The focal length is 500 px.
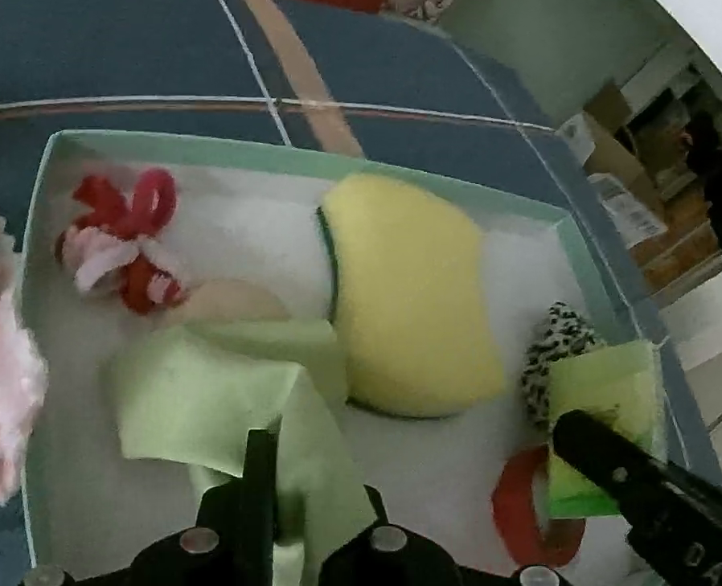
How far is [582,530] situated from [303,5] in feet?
1.302

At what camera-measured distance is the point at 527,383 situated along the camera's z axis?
0.238 m

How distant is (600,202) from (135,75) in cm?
40.3

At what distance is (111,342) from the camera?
14.7cm

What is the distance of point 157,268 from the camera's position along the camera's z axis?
0.482 ft

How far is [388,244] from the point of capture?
7.59 inches

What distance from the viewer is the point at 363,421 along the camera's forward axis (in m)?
0.184

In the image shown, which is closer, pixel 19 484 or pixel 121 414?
pixel 19 484

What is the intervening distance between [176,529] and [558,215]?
0.277m

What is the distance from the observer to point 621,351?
0.172 meters

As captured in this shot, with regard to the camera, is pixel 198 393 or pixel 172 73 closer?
pixel 198 393

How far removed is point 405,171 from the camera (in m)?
0.225

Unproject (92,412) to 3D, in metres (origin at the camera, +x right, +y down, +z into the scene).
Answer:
(-0.082, 0.037, 0.133)

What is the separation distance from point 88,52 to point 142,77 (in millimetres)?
36

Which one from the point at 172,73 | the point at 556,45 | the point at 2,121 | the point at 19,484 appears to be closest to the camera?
the point at 19,484

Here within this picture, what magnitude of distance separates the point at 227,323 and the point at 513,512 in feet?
0.466

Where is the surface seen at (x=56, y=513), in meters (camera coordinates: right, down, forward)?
(-0.086, 0.064, 0.112)

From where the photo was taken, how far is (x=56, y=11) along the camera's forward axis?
8.42 inches

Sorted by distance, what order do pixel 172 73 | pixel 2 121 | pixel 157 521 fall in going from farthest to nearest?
pixel 172 73, pixel 2 121, pixel 157 521

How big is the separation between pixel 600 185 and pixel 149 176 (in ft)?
2.113

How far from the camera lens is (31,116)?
173mm

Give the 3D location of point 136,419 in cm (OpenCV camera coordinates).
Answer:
(-6.4, 3.6, 12.8)

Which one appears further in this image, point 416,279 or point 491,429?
point 491,429
